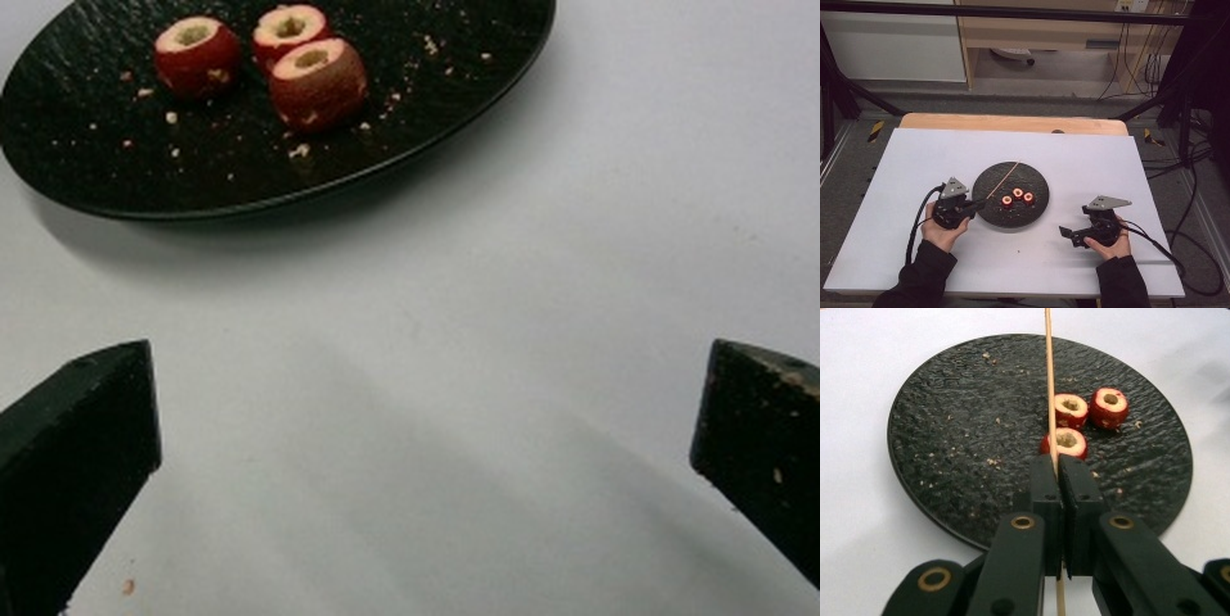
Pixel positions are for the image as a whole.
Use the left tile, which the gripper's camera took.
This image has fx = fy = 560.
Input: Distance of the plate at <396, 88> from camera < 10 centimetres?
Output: no
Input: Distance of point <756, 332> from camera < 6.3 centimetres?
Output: no
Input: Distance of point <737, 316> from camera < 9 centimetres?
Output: no
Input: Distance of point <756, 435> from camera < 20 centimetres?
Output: yes
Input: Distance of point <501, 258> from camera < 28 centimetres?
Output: yes
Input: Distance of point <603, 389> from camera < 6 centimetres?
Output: no
